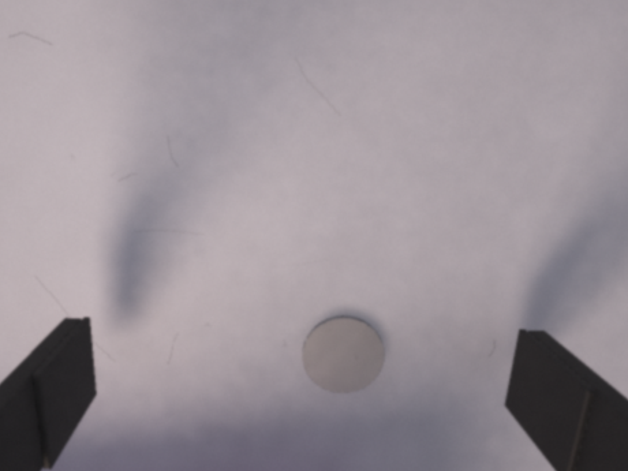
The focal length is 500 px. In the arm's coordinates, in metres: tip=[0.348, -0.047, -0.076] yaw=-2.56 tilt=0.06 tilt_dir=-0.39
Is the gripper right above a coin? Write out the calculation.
Coin: pixel (343, 354)
Where the gripper would land: (301, 342)
Offset right in the image ≈ 0.011 m
Offset up in the image ≈ -0.003 m
Image right, in the arm's axes = (cos(yaw), sin(yaw)) = (cos(-2.56), sin(-2.56)) = (-0.836, -0.549)
Image up, in the arm's axes = (-sin(yaw), cos(yaw)) = (0.549, -0.836)
Move = offset right · image right + offset up · image up = 0.011 · (-0.836, -0.549) + (-0.003) · (0.549, -0.836) = (-0.011, -0.004) m
New position = tip + move = (0.348, -0.047) + (-0.011, -0.004) = (0.337, -0.051) m
Distance to move = √((-0.011)² + (-0.004)²) = 0.012 m
Lined up (within 0.02 m)? 0.012 < 0.02, so yes
